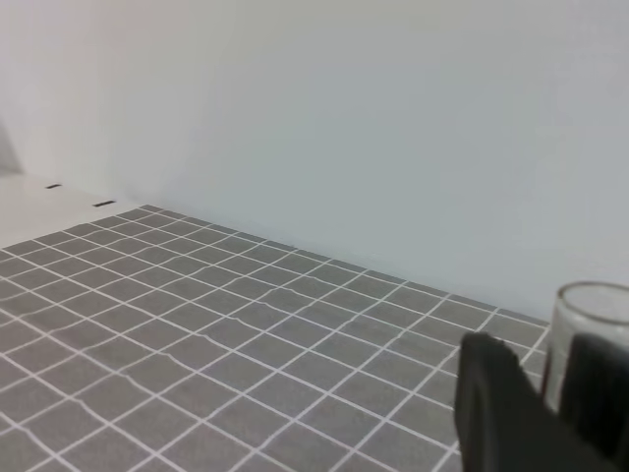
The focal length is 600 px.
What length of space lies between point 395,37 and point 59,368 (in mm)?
397

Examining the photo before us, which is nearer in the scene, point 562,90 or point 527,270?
point 562,90

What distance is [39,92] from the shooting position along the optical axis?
0.94 metres

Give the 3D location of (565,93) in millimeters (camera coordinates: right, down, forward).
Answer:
(203, -123, 468)

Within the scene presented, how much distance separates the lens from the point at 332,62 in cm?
59.0

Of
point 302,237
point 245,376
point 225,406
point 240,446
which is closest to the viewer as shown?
point 240,446

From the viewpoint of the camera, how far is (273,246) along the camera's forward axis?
702 mm

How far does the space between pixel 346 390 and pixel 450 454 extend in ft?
0.29

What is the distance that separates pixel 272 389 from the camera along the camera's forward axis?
43.1 cm

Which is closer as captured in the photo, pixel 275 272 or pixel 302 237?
pixel 275 272

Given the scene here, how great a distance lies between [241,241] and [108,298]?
192mm

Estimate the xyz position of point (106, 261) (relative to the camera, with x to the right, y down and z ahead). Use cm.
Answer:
(-21.6, 0.9, 65.7)

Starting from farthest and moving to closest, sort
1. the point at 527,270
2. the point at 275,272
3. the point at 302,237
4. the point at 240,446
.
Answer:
the point at 302,237
the point at 275,272
the point at 527,270
the point at 240,446

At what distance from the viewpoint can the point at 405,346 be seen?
0.49 m

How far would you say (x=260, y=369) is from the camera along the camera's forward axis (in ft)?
1.50

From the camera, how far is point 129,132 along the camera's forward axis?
32.76 inches

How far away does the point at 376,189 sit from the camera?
1.987ft

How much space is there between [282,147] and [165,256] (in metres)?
0.18

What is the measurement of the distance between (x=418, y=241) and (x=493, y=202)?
0.09 meters

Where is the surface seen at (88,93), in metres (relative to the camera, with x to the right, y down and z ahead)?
(-0.308, -0.227, 0.862)

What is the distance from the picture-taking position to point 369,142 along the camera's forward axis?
23.36 inches

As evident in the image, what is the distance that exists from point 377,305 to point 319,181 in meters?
0.16

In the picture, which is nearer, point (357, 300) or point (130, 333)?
point (130, 333)
